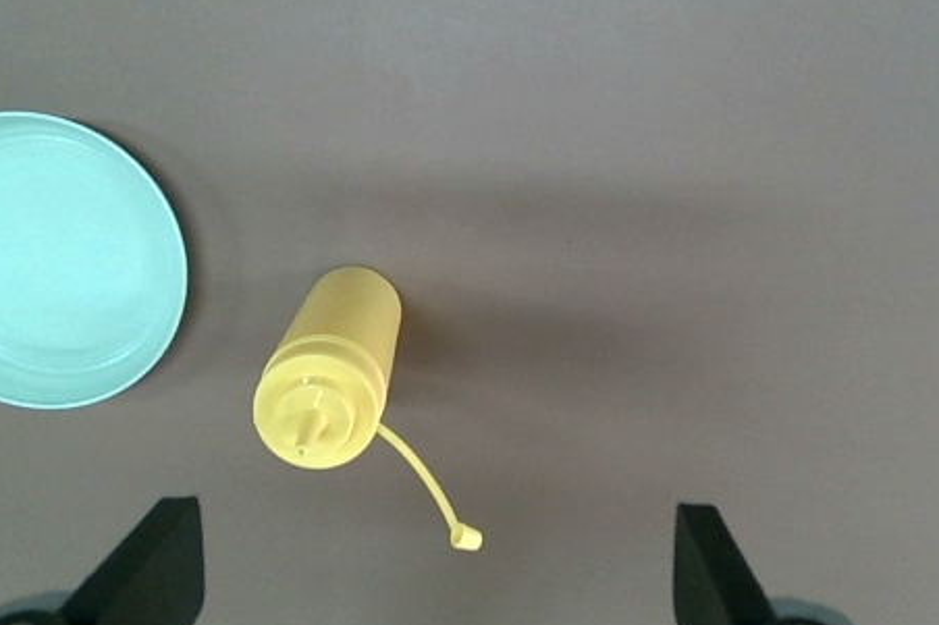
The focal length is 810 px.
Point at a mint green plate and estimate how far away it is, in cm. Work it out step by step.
Position in the image: (30, 246)
Edges: (32, 115), (32, 405)
Size in the image = 405 - 115 = 290 px
Physical size ≈ 19.8 cm
Depth = focal length · physical size / size in the image = 810 · 19.8 / 290 = 55.3 cm
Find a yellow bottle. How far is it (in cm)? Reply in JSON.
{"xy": [320, 395], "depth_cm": 37.8}
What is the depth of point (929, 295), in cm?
55.7
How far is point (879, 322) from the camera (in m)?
0.56
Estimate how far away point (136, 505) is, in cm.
58.3
